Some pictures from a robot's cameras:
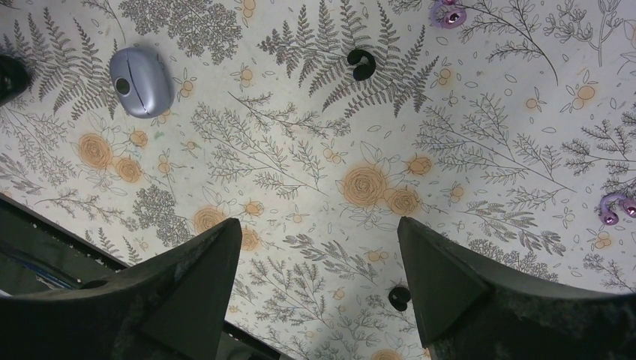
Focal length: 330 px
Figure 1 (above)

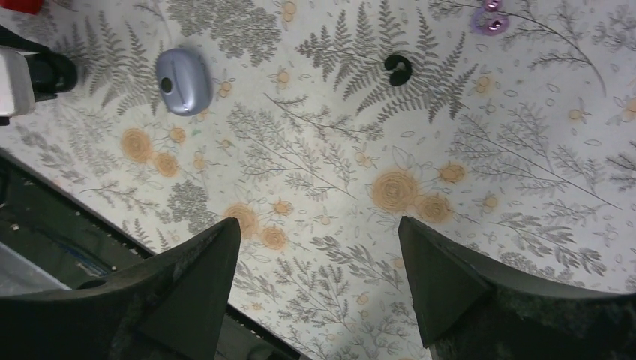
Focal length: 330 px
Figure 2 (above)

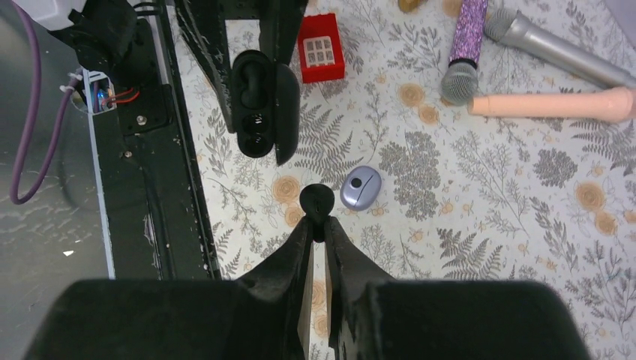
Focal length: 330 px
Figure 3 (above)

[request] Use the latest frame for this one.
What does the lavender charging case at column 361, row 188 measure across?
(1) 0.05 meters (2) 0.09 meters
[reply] 1
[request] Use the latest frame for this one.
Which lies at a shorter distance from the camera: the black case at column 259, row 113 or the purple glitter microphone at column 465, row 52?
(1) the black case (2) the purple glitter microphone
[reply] 1
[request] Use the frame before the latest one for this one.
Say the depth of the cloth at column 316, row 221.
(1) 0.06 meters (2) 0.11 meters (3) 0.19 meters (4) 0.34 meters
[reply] 4
